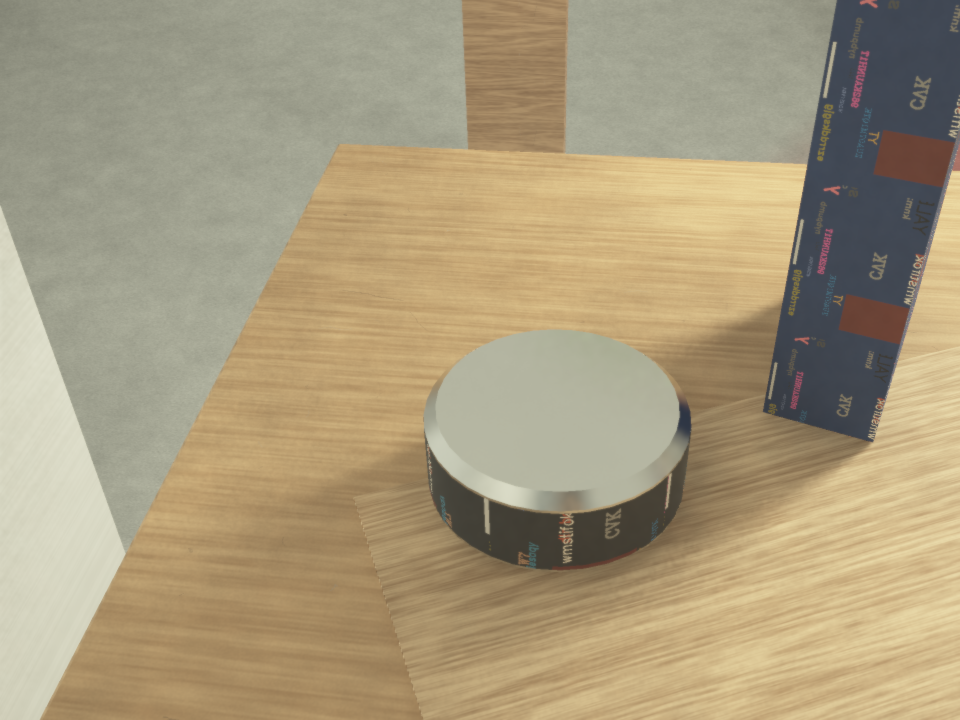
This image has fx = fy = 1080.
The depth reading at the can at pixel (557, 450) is 0.33m.
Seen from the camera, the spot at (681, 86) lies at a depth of 2.07m.
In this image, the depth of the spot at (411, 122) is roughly 1.98m.
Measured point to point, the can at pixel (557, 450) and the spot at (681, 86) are 1.86m apart.
